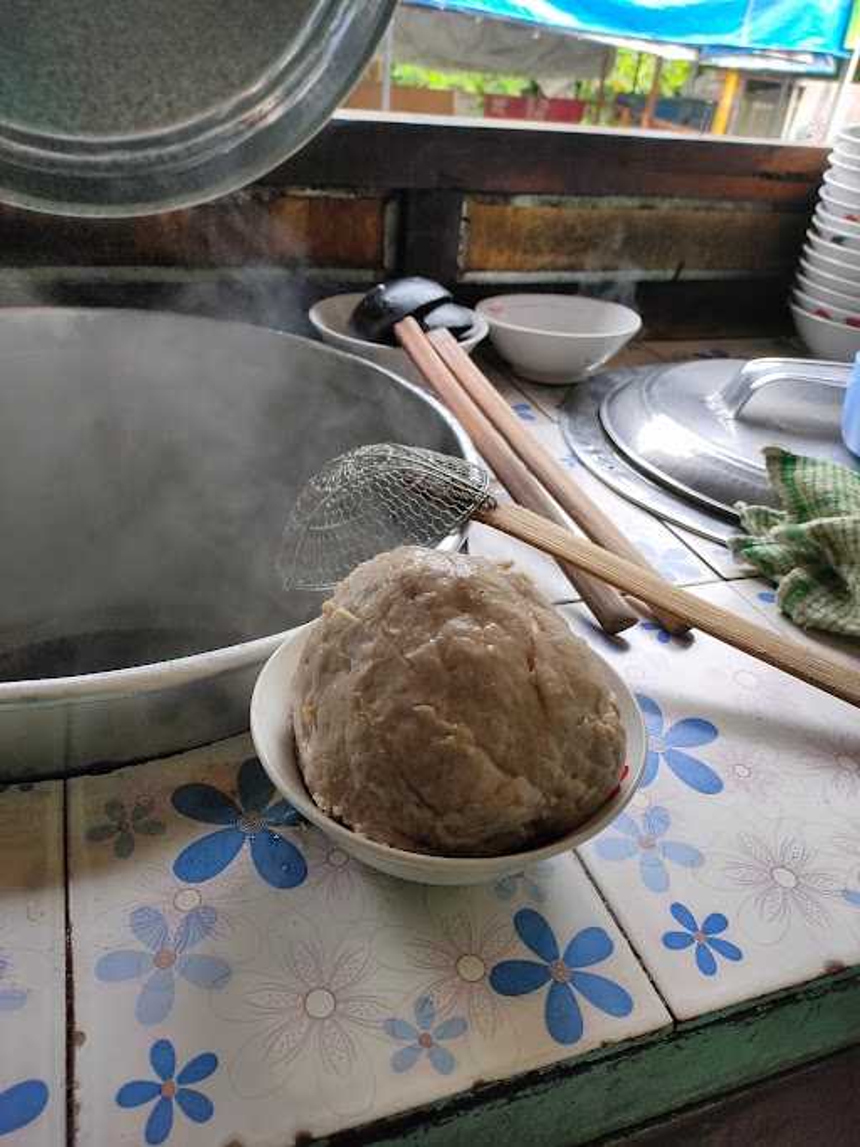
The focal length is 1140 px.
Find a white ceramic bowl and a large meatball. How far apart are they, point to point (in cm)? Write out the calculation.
White ceramic bowl: pixel (398, 860), depth ≈ 42.7 cm
Large meatball: pixel (452, 711), depth ≈ 43.1 cm
Difference in the image plane ≈ 5.9 cm
Depth difference = 43.1 − 42.7 = 0.4 cm
Distance = √(difference in the image plane² + depth difference²) = √(5.9² + 0.4²) = 5.9 cm
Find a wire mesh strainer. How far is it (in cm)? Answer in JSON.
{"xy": [375, 509], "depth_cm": 68.5}
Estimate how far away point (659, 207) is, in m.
0.963
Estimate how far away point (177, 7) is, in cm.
54.6
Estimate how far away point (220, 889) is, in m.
0.473
